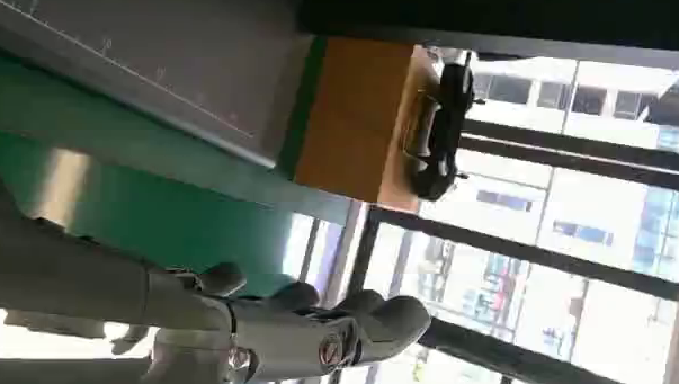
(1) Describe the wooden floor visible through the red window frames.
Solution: The window frames are dark, not red, and a bright building is seen through them.
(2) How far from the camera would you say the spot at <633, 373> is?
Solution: 104.5 inches
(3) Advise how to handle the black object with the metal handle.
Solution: Grip it gently and lift it clear of the surface it rests against.
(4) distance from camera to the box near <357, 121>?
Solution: 24.8 inches
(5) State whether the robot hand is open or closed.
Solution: The hand looks open, with its fingers extended and nothing held between them.
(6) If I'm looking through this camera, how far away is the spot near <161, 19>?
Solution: 13.1 inches
